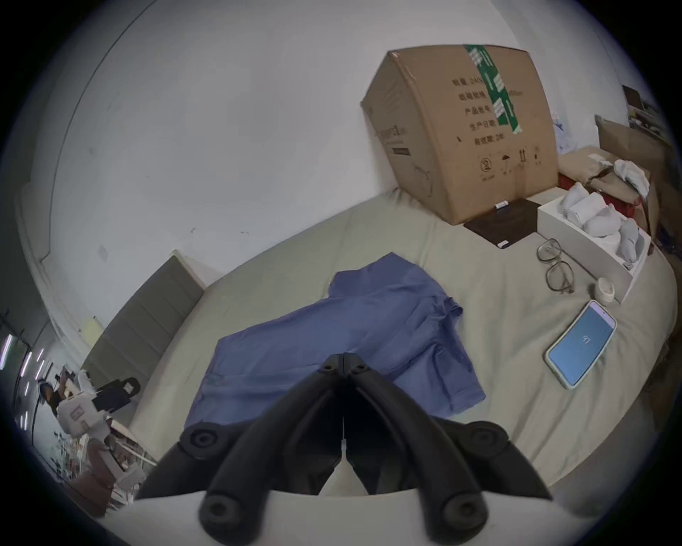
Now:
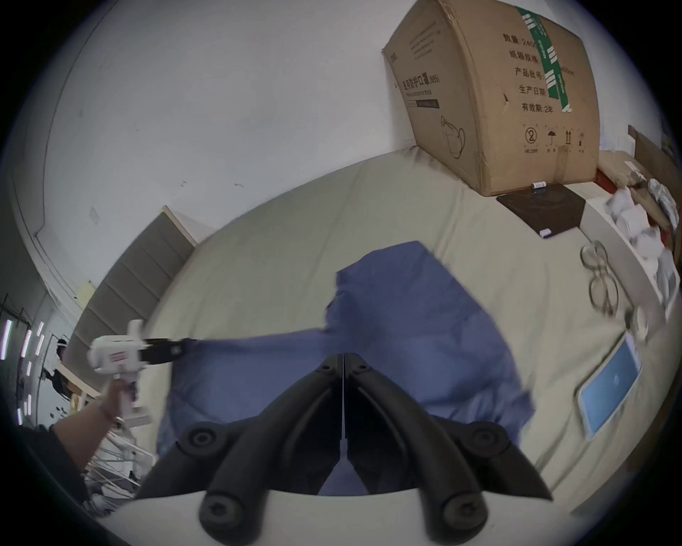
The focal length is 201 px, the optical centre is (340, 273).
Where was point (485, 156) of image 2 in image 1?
[448, 192]
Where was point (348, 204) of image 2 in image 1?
[343, 245]
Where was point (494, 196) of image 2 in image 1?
[462, 223]
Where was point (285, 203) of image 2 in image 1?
[288, 248]
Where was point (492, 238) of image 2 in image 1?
[457, 257]
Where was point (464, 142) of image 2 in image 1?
[432, 182]
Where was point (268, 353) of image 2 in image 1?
[287, 364]
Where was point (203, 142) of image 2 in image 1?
[211, 192]
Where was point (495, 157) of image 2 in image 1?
[457, 191]
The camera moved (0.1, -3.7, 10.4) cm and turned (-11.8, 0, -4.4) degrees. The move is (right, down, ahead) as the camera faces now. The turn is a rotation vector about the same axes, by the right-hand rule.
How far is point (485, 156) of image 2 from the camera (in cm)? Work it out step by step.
Same point in image 1: (448, 192)
Lens distortion: too large to triangulate
Depth by eye ≈ 31.0 cm
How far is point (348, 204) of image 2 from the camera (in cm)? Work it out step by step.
Same point in image 1: (343, 245)
Lens distortion: small
Corrected for the turn = (343, 245) rotated by (11.8, 0, 4.4) degrees = (347, 201)
Disparity in y = 201 - 204 = -3 px, too small to triangulate
Depth by eye ≈ 57.1 cm
